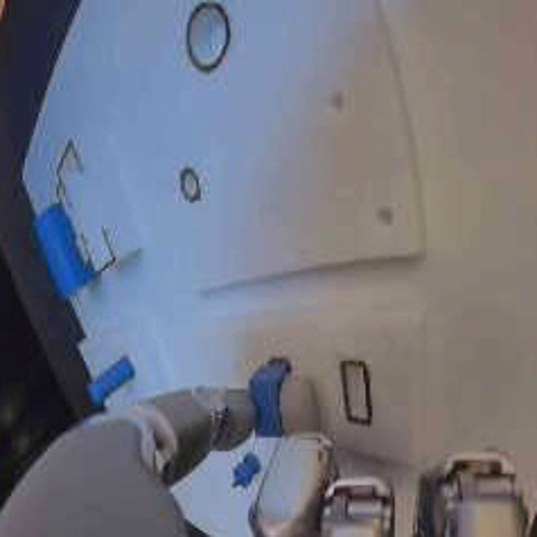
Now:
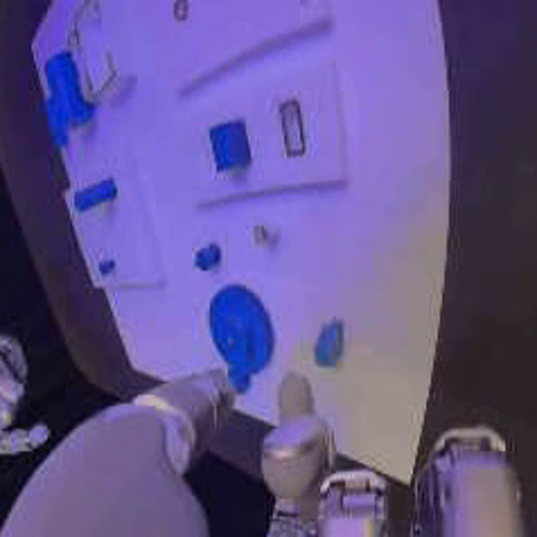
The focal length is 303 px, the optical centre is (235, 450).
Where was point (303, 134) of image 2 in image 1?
[370, 403]
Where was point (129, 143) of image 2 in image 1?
[144, 324]
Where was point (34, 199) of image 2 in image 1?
[51, 327]
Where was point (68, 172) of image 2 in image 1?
[81, 324]
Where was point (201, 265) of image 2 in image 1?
[242, 487]
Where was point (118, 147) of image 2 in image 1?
[132, 322]
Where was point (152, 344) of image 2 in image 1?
[188, 502]
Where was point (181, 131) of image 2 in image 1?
[206, 337]
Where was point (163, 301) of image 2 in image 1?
[198, 478]
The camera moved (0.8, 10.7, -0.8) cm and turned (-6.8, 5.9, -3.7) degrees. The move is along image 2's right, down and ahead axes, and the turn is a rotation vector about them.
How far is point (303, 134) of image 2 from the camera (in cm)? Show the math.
Match in image 1: (370, 403)
Lens distortion: too large to triangulate
Depth by eye: about 12.4 cm
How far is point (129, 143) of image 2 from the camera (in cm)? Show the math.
Match in image 1: (144, 324)
Lens distortion: too large to triangulate
Depth by eye: about 20.0 cm
